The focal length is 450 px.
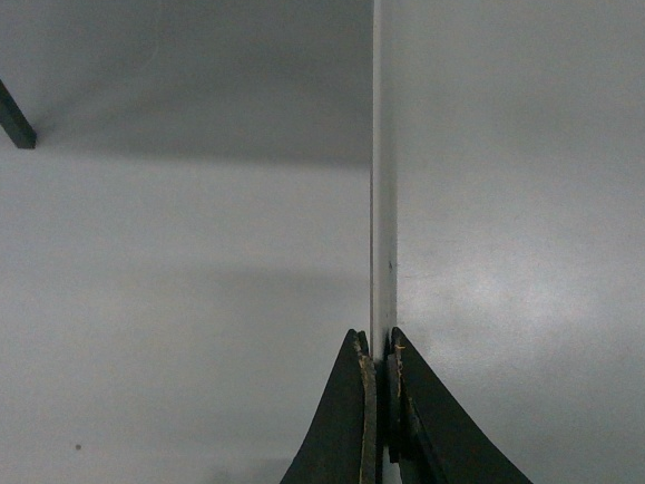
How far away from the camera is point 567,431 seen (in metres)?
0.101

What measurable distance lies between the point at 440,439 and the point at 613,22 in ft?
0.485

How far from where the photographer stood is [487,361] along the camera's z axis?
106mm

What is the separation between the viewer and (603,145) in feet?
0.408

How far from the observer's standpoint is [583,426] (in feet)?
0.332

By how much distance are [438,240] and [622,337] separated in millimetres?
52

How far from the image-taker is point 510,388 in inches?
4.09

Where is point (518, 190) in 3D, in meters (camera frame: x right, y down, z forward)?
(0.050, -0.013, 0.114)

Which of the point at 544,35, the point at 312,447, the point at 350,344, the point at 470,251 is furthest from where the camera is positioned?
the point at 544,35

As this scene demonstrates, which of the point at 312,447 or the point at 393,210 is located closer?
the point at 312,447

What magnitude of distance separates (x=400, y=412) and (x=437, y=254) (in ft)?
0.152

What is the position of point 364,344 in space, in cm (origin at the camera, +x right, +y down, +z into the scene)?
(0.8, 2.0, 8.7)

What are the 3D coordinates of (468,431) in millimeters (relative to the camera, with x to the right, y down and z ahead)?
(23, 29, 69)

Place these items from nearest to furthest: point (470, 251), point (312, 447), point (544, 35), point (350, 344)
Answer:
point (312, 447) < point (350, 344) < point (470, 251) < point (544, 35)

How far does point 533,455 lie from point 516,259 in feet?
0.150

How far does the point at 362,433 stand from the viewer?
0.071 meters

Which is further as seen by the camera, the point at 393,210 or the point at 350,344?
the point at 393,210

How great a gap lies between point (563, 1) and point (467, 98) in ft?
0.192

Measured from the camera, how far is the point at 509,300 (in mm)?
107

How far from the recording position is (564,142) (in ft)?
0.393

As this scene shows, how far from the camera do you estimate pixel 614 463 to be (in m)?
0.106

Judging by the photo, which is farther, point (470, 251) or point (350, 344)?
point (470, 251)

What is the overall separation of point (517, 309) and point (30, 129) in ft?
3.559
